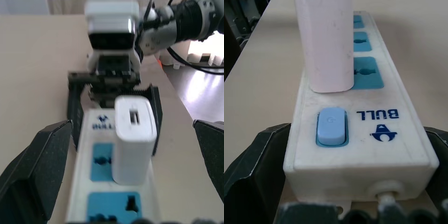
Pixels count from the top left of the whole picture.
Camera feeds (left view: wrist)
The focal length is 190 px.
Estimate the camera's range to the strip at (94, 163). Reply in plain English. The camera is separated from the strip at (94, 163) by 0.154 m.
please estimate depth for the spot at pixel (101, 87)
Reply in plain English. The distance between the lens and the spot at pixel (101, 87) is 0.211 m.
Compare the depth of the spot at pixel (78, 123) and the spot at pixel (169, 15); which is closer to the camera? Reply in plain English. In the depth comparison of the spot at pixel (78, 123) and the spot at pixel (169, 15), the closer one is the spot at pixel (78, 123).
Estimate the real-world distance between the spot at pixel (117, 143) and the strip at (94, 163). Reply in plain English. The Euclidean distance from the spot at pixel (117, 143) to the strip at (94, 163) measures 0.045 m.
